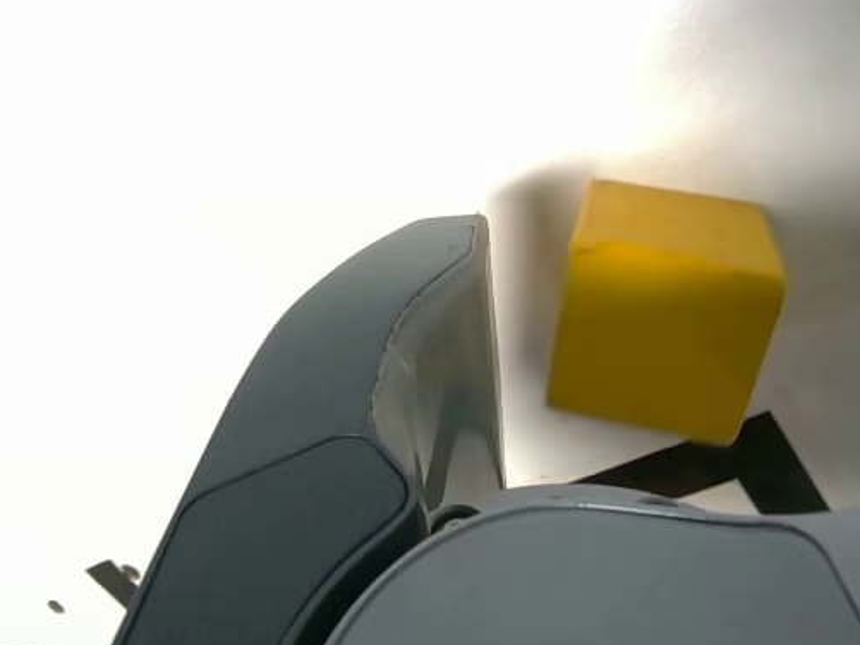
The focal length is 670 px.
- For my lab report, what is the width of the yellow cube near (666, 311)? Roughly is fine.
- 4 centimeters.
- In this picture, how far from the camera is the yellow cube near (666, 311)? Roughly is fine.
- 12 centimeters.
